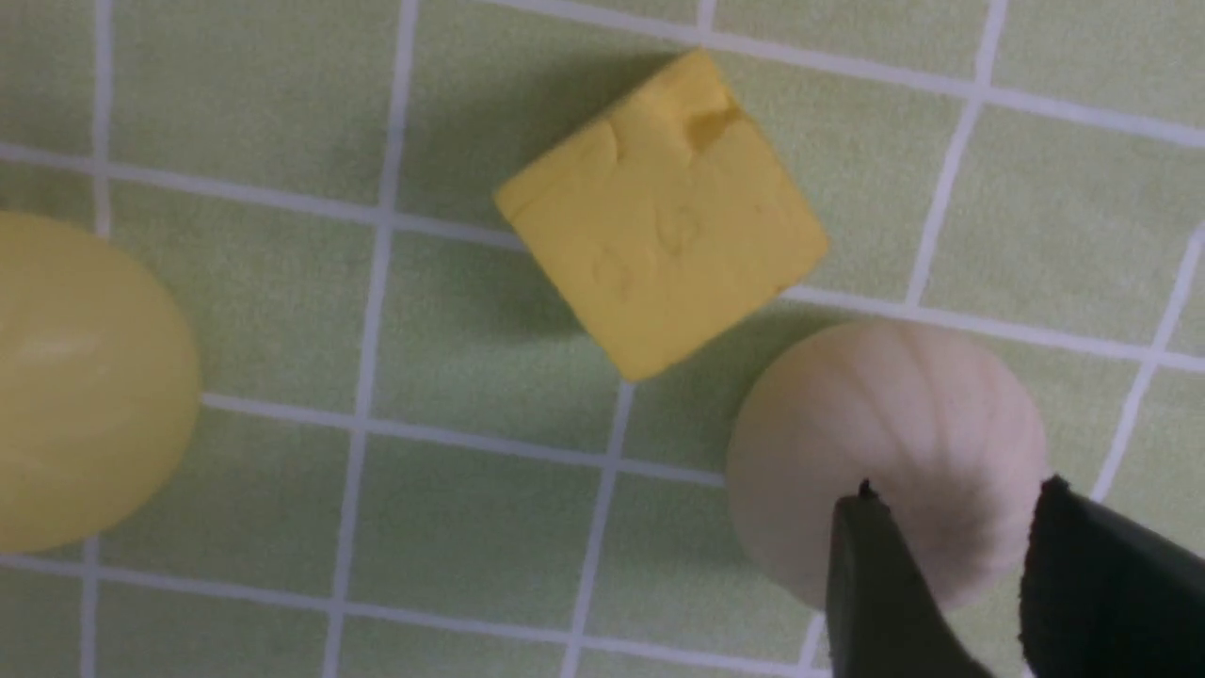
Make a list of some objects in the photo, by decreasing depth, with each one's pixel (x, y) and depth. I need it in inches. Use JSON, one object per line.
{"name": "yellow round object", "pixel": [100, 380], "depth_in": 5.2}
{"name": "pale pink round object", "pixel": [950, 440], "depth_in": 5.0}
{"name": "yellow cube", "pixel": [670, 217], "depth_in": 4.8}

